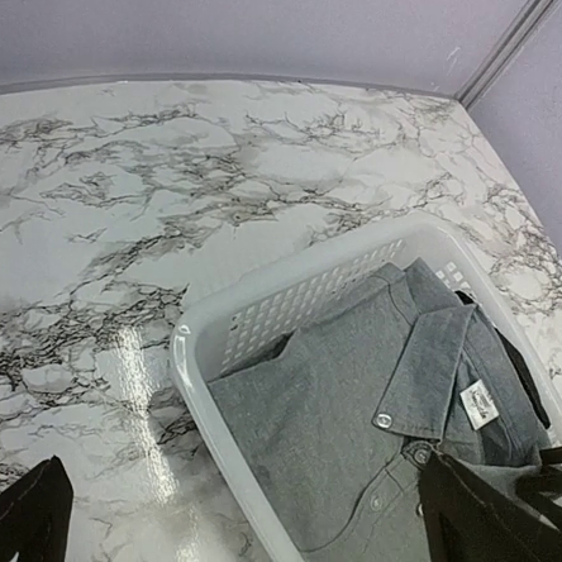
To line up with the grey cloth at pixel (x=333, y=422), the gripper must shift right.
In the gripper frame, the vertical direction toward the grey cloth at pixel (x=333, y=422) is down.
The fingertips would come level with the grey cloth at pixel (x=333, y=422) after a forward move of 5.2 inches.
